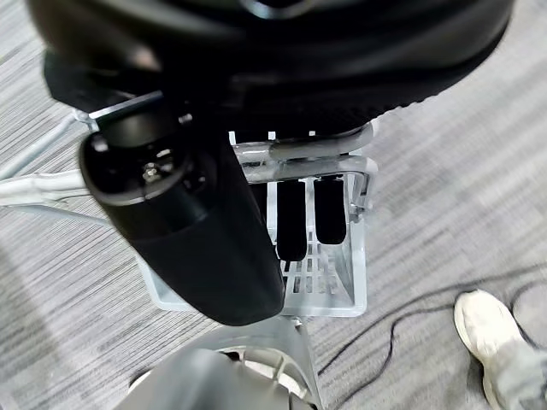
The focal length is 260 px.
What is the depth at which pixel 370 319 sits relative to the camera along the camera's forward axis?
61.3cm

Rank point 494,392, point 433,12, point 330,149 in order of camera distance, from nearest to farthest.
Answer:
point 433,12 < point 330,149 < point 494,392

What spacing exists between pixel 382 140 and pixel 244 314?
649mm

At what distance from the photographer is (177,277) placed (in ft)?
0.222

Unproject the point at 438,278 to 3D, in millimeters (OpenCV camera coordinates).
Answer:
(396, 156, 614)

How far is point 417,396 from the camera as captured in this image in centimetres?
60.4

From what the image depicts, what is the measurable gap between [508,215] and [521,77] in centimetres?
35.5

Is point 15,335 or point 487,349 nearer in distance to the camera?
point 487,349

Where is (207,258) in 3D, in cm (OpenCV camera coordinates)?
(-1.6, 1.2, 6.6)

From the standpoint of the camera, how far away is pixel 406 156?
2.073 ft

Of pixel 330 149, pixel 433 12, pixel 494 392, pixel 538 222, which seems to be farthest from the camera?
pixel 538 222

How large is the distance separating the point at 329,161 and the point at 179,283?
70 mm

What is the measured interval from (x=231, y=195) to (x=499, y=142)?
822 millimetres

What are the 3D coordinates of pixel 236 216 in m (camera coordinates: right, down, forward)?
(-0.009, 0.001, 0.065)

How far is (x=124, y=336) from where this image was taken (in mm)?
643

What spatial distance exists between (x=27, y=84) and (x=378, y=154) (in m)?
0.928

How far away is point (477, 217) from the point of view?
621 millimetres

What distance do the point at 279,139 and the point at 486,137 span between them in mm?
763

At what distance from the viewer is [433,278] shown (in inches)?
24.17

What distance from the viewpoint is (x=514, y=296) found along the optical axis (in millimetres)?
610

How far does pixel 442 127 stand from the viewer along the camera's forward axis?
63.6 cm
